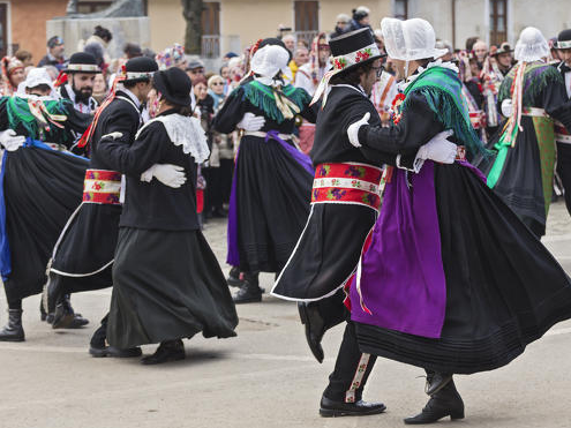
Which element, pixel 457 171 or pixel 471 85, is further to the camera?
pixel 471 85

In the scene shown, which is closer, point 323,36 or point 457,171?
point 457,171

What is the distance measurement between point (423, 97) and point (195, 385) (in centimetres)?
271

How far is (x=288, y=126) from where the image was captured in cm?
1748

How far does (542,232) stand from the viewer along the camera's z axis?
747 inches

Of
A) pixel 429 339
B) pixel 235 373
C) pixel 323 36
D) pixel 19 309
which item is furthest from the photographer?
pixel 323 36

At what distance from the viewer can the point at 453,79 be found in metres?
10.3

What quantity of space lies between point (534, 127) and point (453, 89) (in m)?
8.79

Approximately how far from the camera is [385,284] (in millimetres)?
9935

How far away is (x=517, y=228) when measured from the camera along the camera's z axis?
10.2m

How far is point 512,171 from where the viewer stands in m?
19.0

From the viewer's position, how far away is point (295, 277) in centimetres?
1099

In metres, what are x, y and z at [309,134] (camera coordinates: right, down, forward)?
(0.30, -0.99, 26.50)

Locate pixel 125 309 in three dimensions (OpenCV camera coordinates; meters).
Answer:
(-0.98, 0.59, 13.07)

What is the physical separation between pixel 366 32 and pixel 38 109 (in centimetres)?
484

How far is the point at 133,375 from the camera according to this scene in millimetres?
12597

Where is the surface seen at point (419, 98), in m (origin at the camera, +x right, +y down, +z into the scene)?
(0.63, -0.54, 9.97)

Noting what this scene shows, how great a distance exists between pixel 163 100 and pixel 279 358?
68.2 inches

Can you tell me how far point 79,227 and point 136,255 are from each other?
4.33ft

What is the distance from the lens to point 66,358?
44.8 feet

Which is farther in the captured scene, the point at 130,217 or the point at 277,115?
the point at 277,115

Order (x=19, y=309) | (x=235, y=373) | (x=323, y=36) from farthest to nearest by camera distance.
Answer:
(x=323, y=36) > (x=19, y=309) > (x=235, y=373)

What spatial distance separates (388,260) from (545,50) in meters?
9.61
